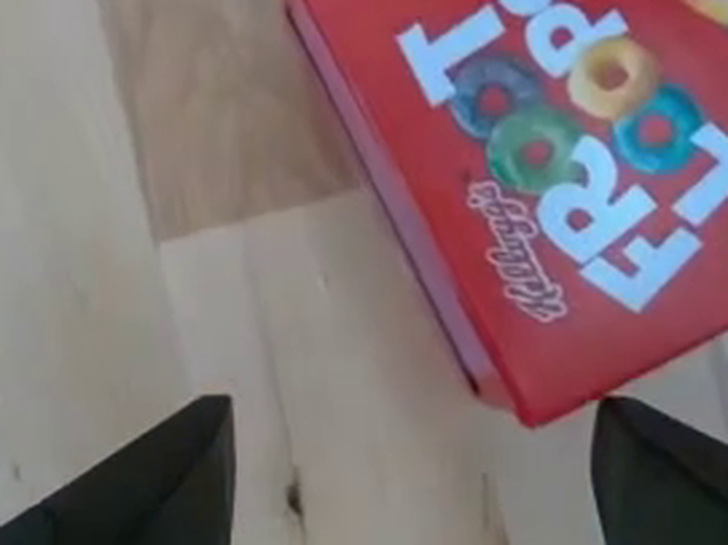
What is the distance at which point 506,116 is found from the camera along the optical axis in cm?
10.9

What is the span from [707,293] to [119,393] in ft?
0.315

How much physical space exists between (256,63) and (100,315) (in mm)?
52

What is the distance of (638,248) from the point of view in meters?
0.108

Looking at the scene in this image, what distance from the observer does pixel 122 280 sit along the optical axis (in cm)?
15.0

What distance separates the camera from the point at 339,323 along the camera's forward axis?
0.149 meters

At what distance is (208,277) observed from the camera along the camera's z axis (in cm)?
15.0

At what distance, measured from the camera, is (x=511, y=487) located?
14.7 centimetres

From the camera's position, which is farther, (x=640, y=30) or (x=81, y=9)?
(x=81, y=9)

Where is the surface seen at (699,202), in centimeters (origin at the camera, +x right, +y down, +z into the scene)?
(4.1, -0.9, 10.8)

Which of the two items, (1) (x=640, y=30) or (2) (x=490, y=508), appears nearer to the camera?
(1) (x=640, y=30)

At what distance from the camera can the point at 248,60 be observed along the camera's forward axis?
0.152 m

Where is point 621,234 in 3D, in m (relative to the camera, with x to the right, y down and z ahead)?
(0.032, -0.005, 0.108)

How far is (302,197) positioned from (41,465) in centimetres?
6.5

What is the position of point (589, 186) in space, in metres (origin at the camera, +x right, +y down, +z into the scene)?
(0.028, -0.011, 0.108)

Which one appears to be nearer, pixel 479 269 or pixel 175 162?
pixel 479 269

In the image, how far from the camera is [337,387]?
0.486 ft

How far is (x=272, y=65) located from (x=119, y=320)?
52 mm

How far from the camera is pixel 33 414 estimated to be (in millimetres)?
149
